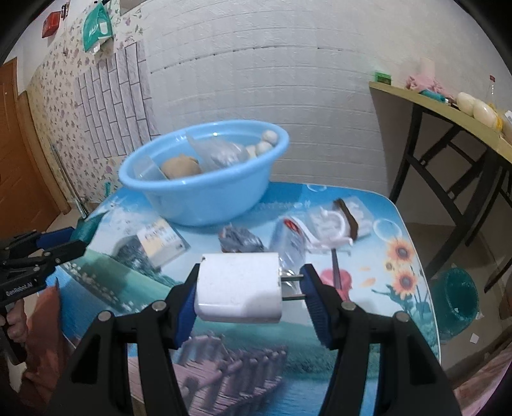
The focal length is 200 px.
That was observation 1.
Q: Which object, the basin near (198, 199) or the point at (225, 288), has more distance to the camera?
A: The basin near (198, 199)
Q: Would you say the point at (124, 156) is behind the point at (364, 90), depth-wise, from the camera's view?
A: Yes
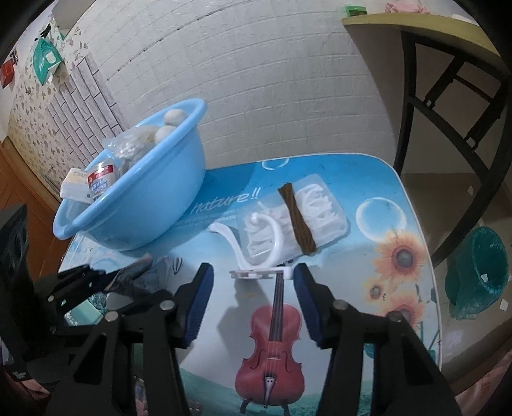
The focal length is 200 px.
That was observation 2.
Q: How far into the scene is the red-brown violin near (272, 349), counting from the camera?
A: 0.109 metres
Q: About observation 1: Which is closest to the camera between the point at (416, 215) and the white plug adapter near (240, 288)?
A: The white plug adapter near (240, 288)
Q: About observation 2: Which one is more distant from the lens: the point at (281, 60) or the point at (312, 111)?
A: The point at (312, 111)
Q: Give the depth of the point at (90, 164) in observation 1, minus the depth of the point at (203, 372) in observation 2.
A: 0.882 metres
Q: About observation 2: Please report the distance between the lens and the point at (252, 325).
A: 0.124 metres
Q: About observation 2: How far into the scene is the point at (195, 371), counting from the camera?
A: 0.107 metres
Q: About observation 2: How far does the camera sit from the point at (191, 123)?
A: 0.150 metres
